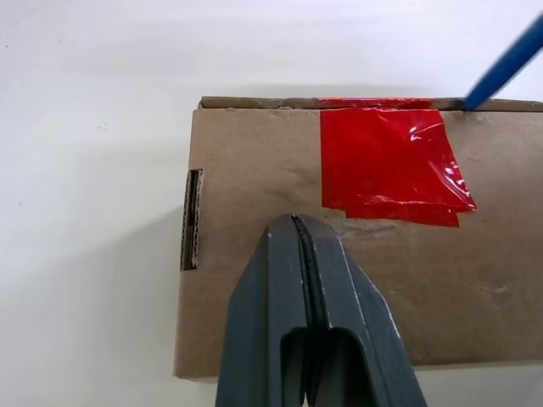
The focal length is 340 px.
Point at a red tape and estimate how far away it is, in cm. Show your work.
Location: (389, 164)
Endpoints: (321, 167), (457, 167)
Size in the image = 457 - 321 = 136 px
Physical size ~ 4.8 cm
Depth = focal length * physical size / size in the image = 340 * 4.8 / 136 = 12.0 cm
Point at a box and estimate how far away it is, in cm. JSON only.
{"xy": [461, 287], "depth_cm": 9.5}
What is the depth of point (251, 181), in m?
0.108
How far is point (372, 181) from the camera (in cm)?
11.1
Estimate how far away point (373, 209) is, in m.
0.106
